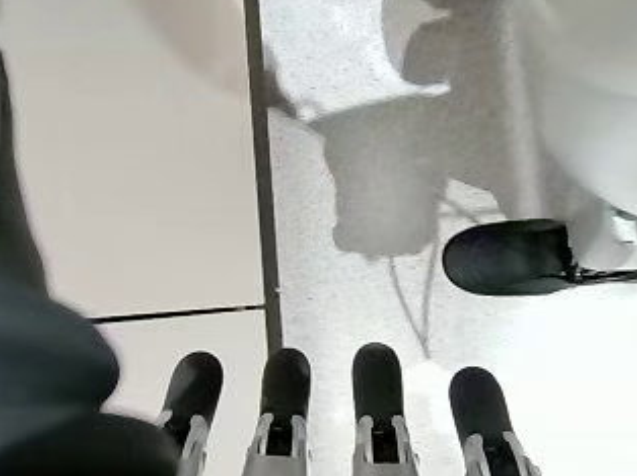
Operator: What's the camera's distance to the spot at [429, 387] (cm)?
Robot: It's roughly 57.0 cm from the lens.
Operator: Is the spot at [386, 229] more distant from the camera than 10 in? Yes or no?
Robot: yes
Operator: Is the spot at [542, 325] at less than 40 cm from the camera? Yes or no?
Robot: no
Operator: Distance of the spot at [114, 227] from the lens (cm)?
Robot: Roughly 36.3 cm.
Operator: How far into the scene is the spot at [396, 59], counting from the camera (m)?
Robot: Estimated at 0.614 m.
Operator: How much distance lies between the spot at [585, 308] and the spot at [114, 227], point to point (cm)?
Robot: They're about 39.5 cm apart.
